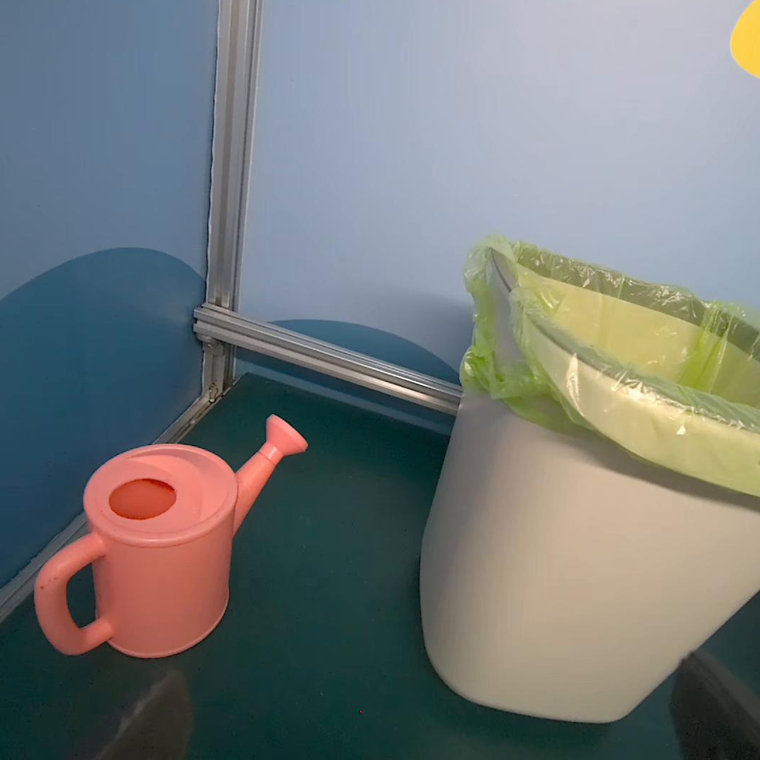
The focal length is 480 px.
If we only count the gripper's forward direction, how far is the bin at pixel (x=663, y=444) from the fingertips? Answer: 0.127 meters
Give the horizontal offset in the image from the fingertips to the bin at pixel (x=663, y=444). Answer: Right: 0.113 meters
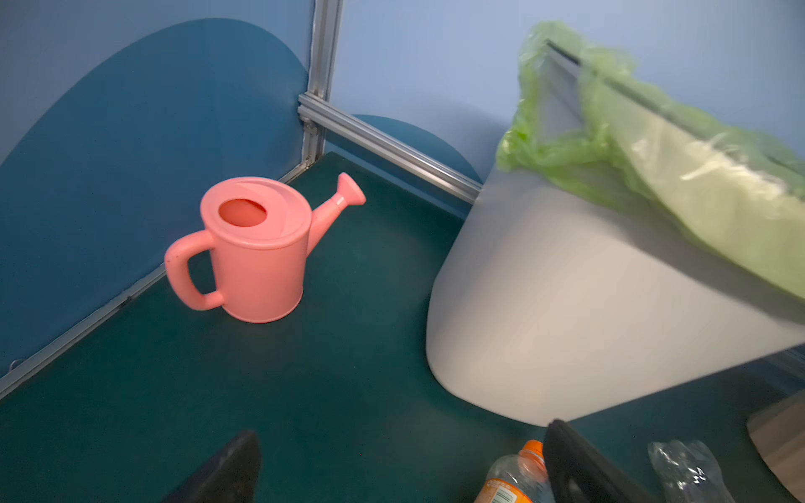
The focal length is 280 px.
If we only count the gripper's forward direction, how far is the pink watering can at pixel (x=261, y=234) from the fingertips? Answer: 0.175 meters
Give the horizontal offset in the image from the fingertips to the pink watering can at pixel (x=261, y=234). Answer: Left: 0.115 meters
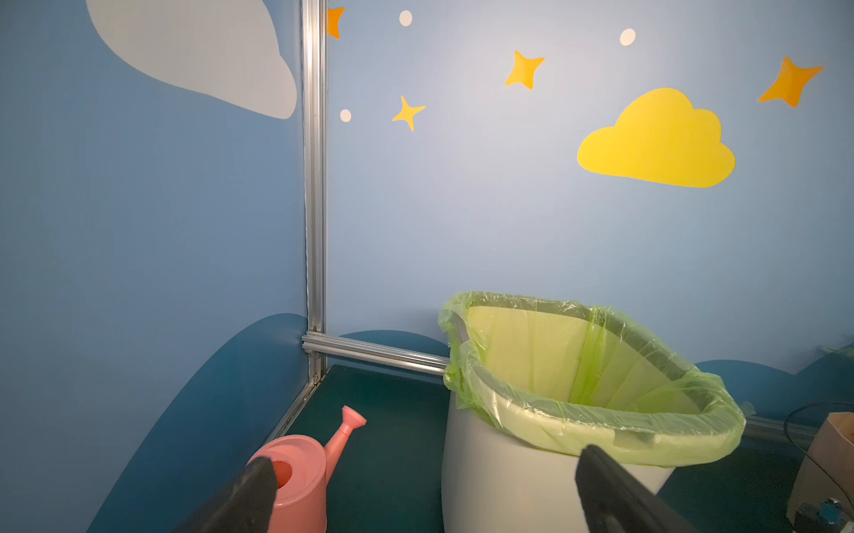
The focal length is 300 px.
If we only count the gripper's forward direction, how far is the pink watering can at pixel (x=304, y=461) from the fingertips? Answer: 0.187 meters
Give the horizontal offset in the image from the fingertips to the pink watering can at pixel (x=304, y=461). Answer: Left: 0.142 meters
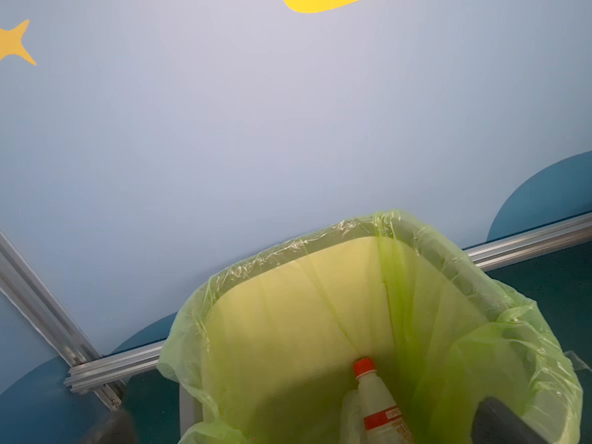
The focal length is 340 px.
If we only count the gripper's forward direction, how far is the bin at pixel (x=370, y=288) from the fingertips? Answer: 0.264 meters
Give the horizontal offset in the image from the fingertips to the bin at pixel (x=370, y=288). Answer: Right: 0.090 meters
